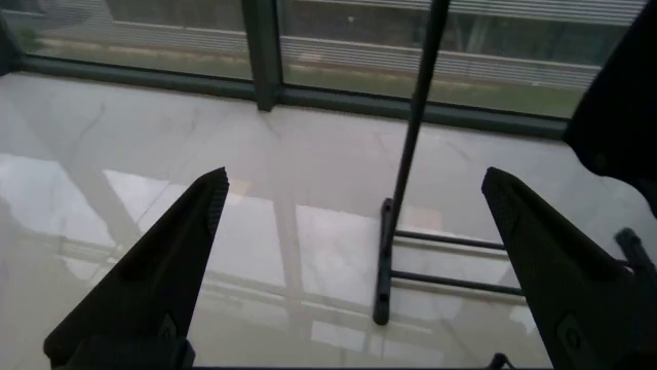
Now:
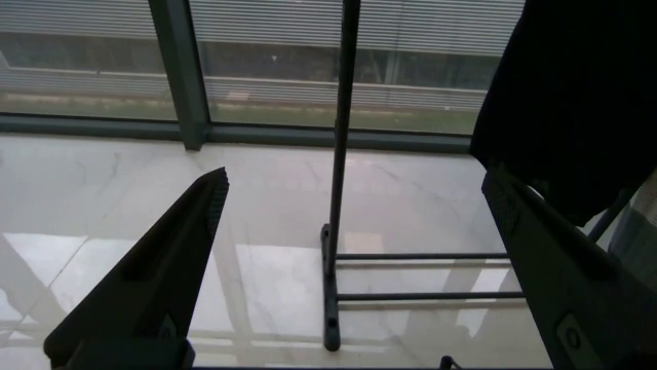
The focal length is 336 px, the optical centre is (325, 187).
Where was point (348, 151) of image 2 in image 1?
[420, 126]
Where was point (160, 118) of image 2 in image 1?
[237, 77]
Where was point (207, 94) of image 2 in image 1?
[282, 54]
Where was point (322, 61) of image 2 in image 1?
[401, 24]
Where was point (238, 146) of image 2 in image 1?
[307, 110]
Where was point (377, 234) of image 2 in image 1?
[439, 215]
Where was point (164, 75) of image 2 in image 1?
[244, 33]
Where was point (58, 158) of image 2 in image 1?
[147, 108]
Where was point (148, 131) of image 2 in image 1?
[225, 88]
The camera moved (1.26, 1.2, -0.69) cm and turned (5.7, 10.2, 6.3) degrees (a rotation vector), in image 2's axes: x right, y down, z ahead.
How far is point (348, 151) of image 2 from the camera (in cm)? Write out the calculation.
Same point in image 1: (420, 126)
Lens distortion: small
Without the rotation = (420, 126) rotated by (-5.7, -10.2, -6.3) degrees = (352, 155)
Shift in x = 352 - 348 = 4 px, too small to triangulate
Depth by eye ≈ 158.7 cm
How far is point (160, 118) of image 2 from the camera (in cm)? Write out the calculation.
Same point in image 1: (237, 77)
Lens distortion: small
Without the rotation = (237, 77) rotated by (-5.7, -10.2, -6.3) degrees = (162, 121)
Shift in y = 121 - 118 = 3 px, too small to triangulate
Depth by eye ≈ 167.3 cm
